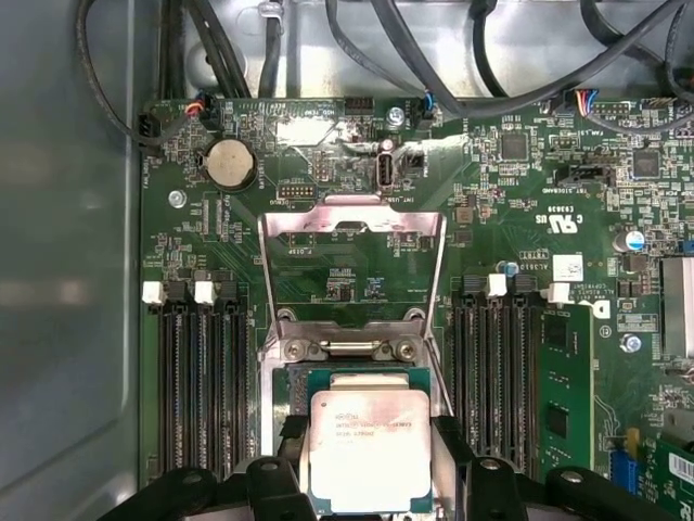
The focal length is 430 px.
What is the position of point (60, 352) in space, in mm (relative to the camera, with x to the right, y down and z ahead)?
(-91, 28, 137)

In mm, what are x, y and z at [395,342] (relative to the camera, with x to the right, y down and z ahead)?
(21, 32, 178)

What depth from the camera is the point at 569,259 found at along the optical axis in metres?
0.185

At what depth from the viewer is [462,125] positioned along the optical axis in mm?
187

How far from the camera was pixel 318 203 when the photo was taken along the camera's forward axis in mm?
178

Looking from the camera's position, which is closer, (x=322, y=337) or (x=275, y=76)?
(x=322, y=337)

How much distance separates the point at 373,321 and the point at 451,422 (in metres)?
0.055

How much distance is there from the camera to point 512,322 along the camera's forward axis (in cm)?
18.0

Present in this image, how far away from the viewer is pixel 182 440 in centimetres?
18.0

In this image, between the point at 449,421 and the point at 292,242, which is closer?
the point at 449,421

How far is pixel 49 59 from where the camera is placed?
131 millimetres

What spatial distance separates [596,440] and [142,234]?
0.214m

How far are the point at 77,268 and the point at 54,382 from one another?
0.124 feet

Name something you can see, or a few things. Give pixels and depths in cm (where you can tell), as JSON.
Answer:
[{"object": "cpu cover", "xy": [349, 216]}, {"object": "green board", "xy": [519, 233], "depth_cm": 18.5}]

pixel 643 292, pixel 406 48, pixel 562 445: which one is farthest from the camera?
pixel 643 292

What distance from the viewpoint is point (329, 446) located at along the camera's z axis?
15.1 cm

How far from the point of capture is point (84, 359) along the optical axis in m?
0.149

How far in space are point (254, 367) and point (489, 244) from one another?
4.46 inches
